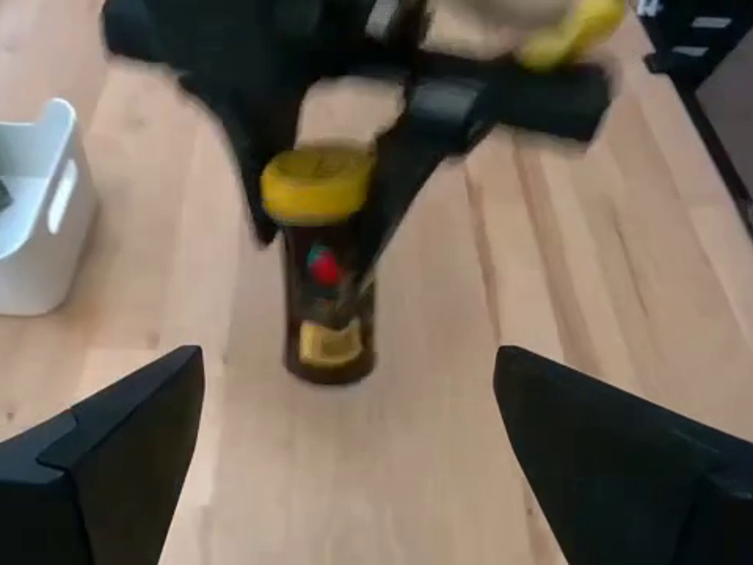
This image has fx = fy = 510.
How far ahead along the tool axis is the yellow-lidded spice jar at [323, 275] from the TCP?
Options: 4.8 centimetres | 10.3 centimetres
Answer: 10.3 centimetres
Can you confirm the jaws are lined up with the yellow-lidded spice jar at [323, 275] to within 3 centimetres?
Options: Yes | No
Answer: Yes
